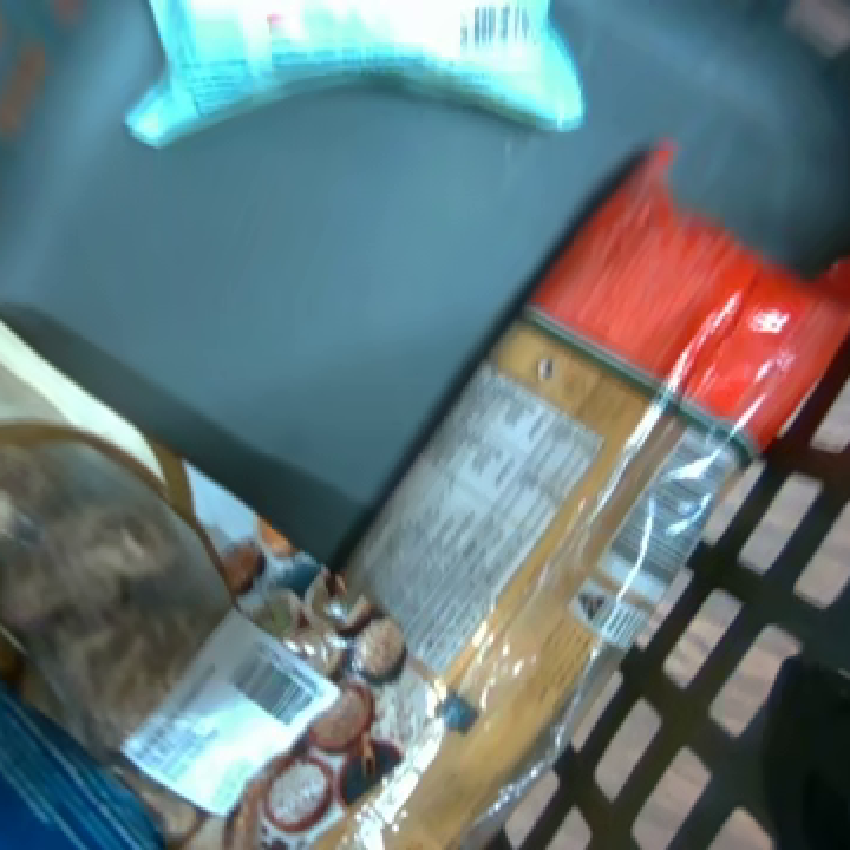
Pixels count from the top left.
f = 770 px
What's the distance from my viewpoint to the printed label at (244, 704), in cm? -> 21.4 centimetres
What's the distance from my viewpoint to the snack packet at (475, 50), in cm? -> 19.6 centimetres
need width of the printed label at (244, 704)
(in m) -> 0.048 metres
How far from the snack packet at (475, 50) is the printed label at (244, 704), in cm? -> 18.6 centimetres
